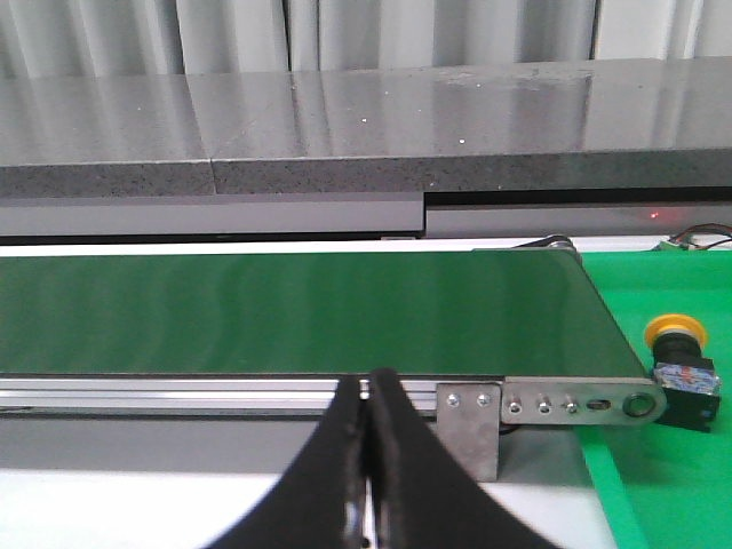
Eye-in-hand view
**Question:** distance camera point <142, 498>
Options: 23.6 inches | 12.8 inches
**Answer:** 12.8 inches

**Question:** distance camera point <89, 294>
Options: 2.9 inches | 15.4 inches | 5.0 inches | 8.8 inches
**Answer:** 15.4 inches

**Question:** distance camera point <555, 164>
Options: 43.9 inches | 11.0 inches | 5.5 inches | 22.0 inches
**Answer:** 22.0 inches

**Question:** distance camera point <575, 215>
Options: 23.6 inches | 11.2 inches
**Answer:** 23.6 inches

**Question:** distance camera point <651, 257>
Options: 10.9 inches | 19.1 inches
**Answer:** 19.1 inches

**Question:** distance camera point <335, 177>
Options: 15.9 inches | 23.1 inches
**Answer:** 23.1 inches

